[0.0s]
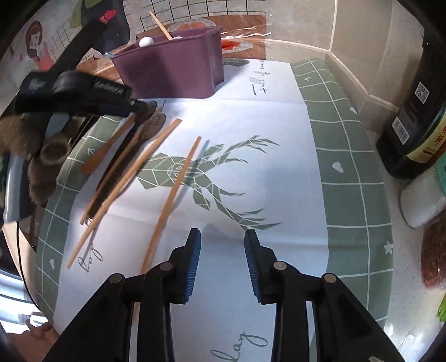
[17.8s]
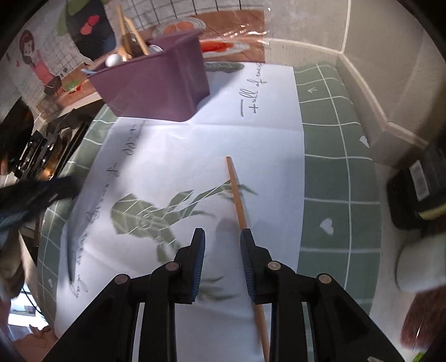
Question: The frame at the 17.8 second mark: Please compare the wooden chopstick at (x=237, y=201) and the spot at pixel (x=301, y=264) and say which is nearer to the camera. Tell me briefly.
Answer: The spot at pixel (x=301, y=264), I think.

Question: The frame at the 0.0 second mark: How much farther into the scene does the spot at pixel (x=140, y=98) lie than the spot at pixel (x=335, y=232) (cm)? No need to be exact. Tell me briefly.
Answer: Roughly 14 cm farther from the camera.

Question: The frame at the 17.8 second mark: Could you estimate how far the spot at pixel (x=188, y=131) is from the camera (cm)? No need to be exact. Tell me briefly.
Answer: The camera is 20 cm from the spot at pixel (x=188, y=131).

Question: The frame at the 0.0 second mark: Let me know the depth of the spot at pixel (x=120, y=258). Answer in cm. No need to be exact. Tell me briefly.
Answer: Close to 14 cm.

